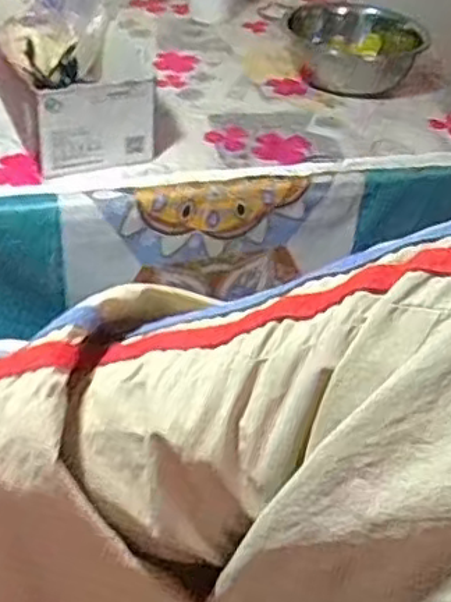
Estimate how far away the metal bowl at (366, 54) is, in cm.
104.4
